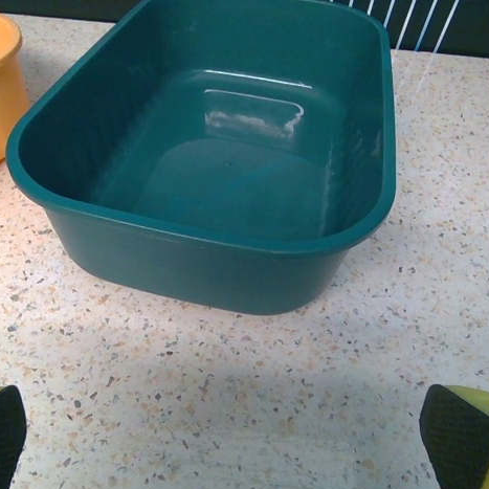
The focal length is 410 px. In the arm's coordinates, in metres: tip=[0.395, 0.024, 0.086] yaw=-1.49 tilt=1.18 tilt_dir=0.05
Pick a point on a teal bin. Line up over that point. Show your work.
Teal bin: at (206, 162)
Going straight down, the gripper lands at: (210, 486)
Offset right in the image ~ -0.003 m
Offset up in the image ~ 0.186 m
Image right, in the arm's axes = (cos(yaw), sin(yaw)) = (cos(-1.49), sin(-1.49)) = (0.081, -0.997)
Image up, in the arm's axes = (-sin(yaw), cos(yaw)) = (0.997, 0.081)
Move = offset right * image right + offset up * image up = -0.003 * (0.081, -0.997) + 0.186 * (0.997, 0.081) = (0.185, 0.018) m
Target = tip + move = (0.395, 0.024) + (0.185, 0.018) = (0.580, 0.042) m
Length of the move = sqrt(0.185**2 + 0.018**2) = 0.186 m
Lined up before the move (within 0.02 m)? 0.186 >= 0.02, so no
